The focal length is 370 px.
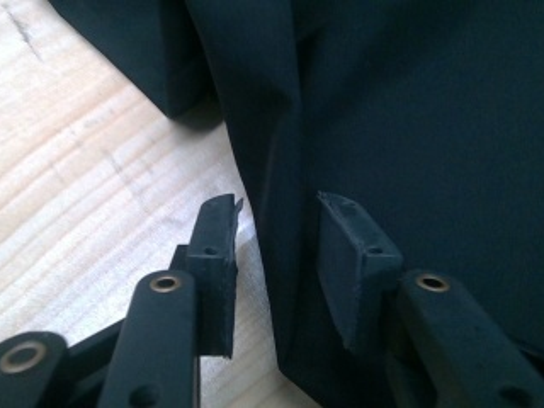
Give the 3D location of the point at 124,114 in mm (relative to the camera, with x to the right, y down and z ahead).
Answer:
(-58, -35, 140)

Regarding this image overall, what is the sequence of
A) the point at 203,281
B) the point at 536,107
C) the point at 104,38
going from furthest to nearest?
the point at 104,38 > the point at 536,107 > the point at 203,281

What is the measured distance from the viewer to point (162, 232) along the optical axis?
0.403 ft

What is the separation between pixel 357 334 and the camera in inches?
3.04

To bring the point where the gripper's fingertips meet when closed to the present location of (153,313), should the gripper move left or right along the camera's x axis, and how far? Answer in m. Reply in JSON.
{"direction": "left", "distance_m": 0.019}

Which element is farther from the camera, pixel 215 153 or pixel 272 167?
pixel 215 153

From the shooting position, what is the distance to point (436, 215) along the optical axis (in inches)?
4.34

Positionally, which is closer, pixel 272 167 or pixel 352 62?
pixel 272 167

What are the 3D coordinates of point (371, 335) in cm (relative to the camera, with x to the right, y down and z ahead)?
(2.0, 2.7, 7.7)

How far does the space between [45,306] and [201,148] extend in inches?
2.95

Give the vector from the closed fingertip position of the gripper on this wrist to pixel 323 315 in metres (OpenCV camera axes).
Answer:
(0.014, 0.021, -0.017)

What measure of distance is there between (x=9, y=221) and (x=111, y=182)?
39mm

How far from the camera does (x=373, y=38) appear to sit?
137mm

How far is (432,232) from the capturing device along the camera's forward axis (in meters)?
0.11

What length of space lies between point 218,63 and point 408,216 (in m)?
0.07

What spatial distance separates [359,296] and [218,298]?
0.03 m

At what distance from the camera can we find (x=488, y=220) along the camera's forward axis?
0.11 metres

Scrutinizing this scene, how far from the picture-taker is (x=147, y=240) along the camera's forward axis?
0.400ft

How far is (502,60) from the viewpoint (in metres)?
0.13

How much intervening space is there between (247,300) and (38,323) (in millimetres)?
69

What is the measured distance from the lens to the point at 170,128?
138mm

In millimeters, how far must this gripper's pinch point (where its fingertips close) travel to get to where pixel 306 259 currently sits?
16

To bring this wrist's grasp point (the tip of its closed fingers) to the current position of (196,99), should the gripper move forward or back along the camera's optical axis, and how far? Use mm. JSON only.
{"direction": "forward", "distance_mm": 26}

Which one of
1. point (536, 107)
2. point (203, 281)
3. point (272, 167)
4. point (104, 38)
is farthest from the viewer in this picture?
point (104, 38)

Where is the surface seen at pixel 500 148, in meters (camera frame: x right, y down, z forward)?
(0.069, -0.017, 0.118)

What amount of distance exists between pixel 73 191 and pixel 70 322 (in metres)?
0.05
